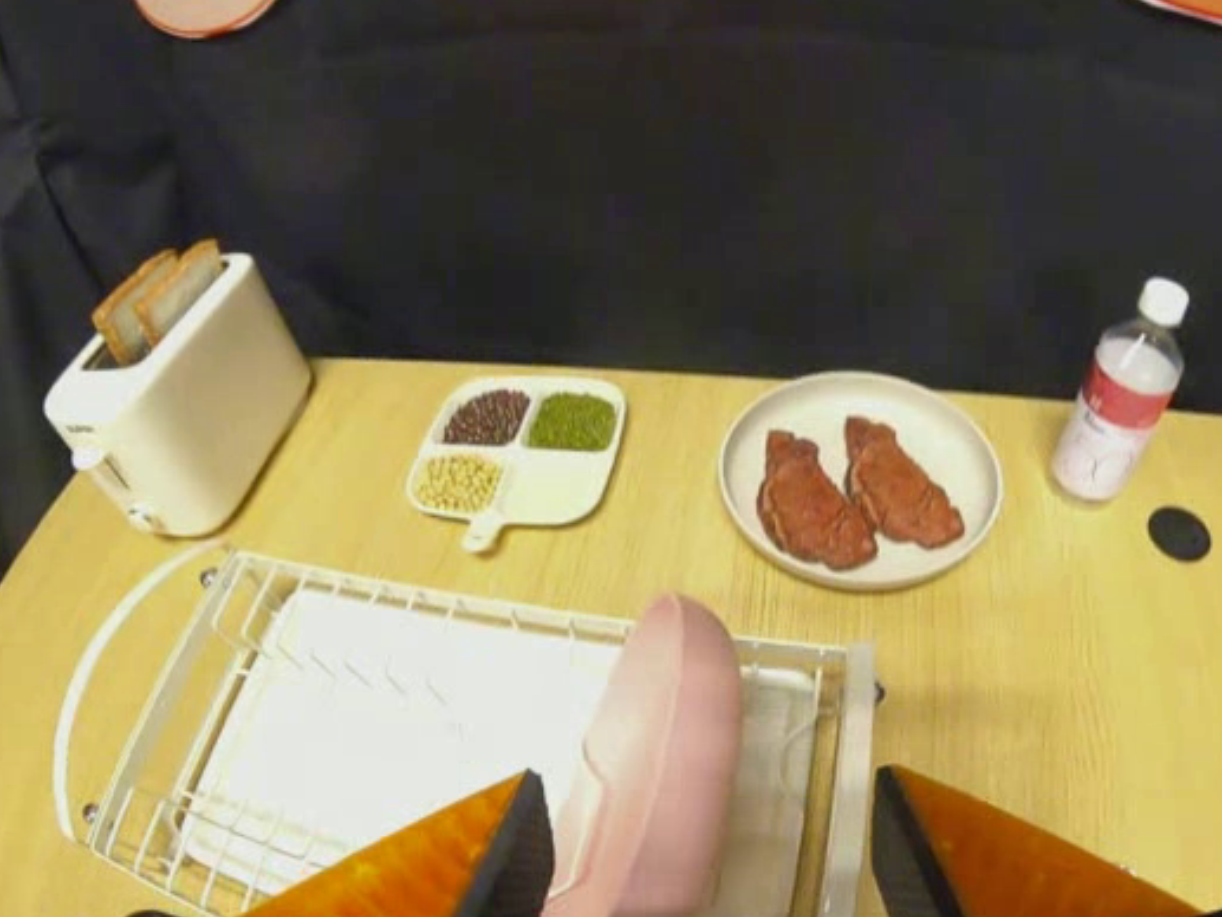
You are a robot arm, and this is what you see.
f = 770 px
### Getting the small plate at (804, 407) to the small bottle means moving it which way on screen, right or left?
Options: left | right
right

### Vertical direction only, in the image: which way is the dish rack at (362, 696) from the small bottle, up or down?
Options: down | up
down

### to bring the dish rack at (362, 696) to the small plate at (804, 407), closer to camera or farther from camera?
Options: farther | closer
farther

### Pick the small bottle as your reference: is the dish rack at (362, 696) to the left or to the right in the frame?
Options: right | left
left

### Is the small plate at (804, 407) too wide to go between the gripper's fingers at their full opening of 0.1 m?
Options: Yes | No
Yes

